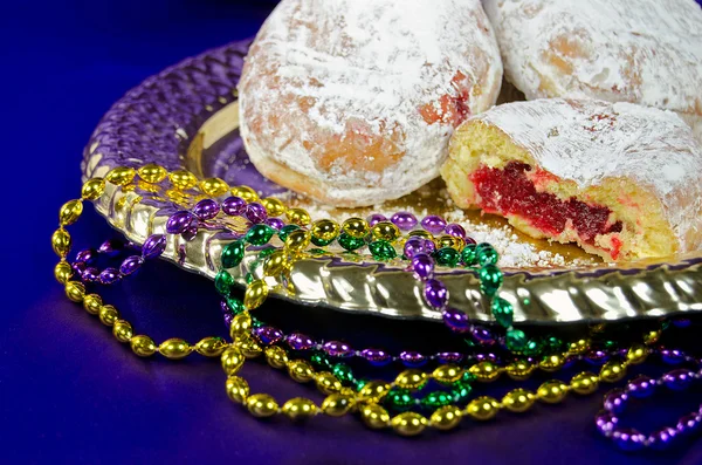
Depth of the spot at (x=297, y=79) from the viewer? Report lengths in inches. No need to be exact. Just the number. 18
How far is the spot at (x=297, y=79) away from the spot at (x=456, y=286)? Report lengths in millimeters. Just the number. 128
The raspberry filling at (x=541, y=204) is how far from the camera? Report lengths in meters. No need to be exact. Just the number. 0.44
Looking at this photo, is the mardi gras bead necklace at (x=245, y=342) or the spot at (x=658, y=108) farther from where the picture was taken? spot at (x=658, y=108)
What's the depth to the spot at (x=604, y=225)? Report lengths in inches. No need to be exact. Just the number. 17
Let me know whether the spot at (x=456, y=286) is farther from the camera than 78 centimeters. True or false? false
